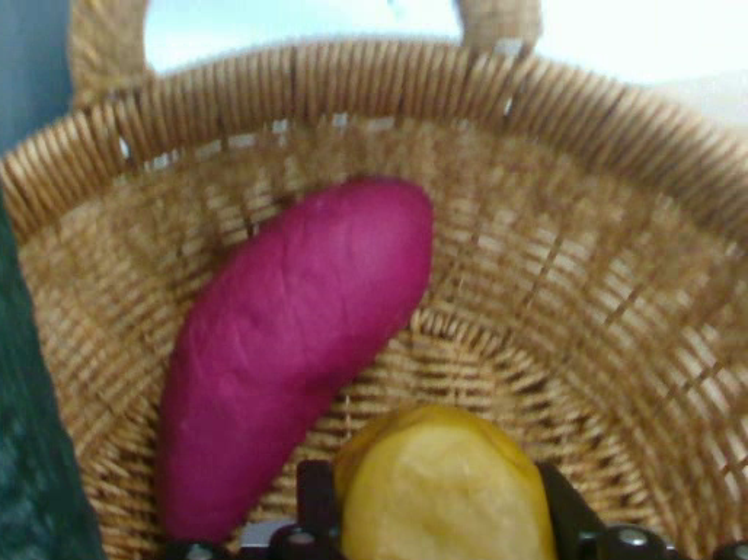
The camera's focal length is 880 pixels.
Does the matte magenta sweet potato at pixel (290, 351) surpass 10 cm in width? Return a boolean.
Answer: false
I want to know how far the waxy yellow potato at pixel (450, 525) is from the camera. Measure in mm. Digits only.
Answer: 149
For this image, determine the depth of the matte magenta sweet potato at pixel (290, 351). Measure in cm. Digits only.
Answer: 22.0
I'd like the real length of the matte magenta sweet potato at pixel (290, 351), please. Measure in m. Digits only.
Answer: 0.106
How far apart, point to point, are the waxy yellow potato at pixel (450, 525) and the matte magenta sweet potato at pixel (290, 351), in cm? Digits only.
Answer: 8.1
